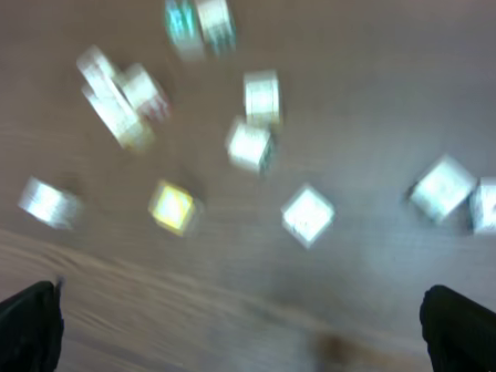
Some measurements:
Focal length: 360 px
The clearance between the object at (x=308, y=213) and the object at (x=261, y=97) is 6.3 cm.
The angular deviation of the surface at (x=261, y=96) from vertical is 88°.
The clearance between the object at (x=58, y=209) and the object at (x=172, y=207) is 7.5 cm.
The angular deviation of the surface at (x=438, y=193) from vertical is 88°.
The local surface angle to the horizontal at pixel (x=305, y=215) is 2°.
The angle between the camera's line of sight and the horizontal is 71°.
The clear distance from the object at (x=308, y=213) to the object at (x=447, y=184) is 6.0 cm.
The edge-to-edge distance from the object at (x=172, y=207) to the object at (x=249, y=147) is 4.8 cm.
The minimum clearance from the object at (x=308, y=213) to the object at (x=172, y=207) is 7.9 cm.
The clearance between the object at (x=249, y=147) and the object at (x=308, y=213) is 3.9 cm.
